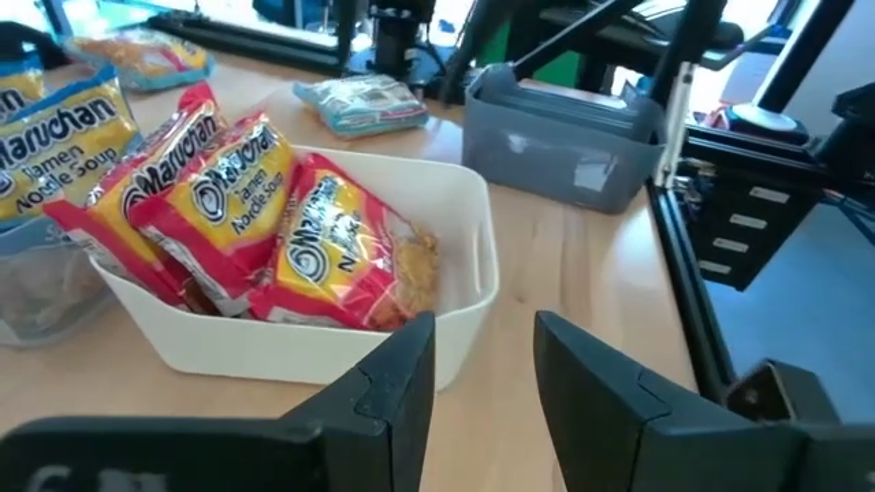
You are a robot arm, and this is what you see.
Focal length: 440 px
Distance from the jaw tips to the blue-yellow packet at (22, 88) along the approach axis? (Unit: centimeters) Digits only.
18.2
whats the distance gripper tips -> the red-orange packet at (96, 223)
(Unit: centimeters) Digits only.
17.4
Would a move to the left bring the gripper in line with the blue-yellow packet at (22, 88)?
Yes.
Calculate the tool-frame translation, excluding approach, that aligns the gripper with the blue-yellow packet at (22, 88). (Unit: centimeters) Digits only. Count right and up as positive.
-26.1, 5.7
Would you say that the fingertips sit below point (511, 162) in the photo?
Yes.
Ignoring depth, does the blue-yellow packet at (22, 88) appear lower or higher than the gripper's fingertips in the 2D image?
Higher.
